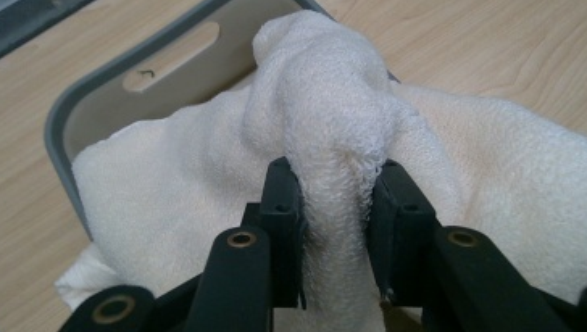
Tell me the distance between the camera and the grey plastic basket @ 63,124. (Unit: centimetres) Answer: approximately 23.2 cm
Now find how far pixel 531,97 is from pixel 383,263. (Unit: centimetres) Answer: approximately 28.3 cm
